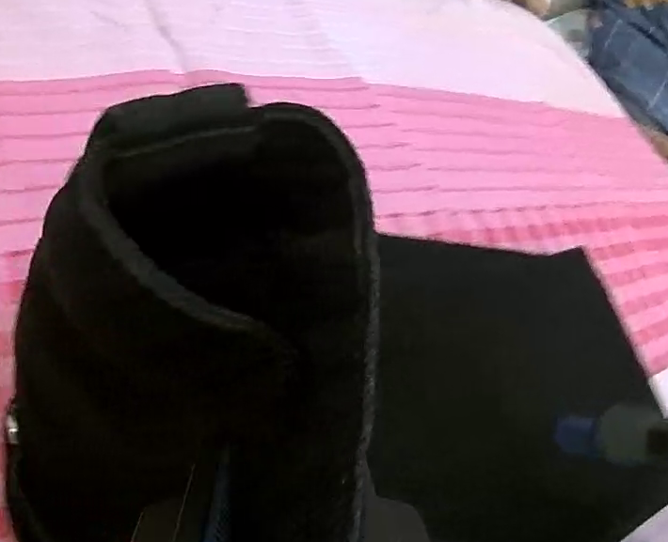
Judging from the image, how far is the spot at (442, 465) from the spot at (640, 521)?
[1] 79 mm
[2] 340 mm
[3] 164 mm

[3]

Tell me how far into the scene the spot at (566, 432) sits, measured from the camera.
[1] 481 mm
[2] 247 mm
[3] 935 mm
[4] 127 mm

[2]

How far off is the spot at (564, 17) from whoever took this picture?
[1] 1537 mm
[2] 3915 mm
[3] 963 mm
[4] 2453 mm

[3]

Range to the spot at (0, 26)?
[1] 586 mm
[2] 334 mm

[2]

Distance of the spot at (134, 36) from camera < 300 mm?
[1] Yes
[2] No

[2]

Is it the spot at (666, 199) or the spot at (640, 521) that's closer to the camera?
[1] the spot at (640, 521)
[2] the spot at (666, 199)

[1]

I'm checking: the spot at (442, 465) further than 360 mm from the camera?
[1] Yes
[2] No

[2]

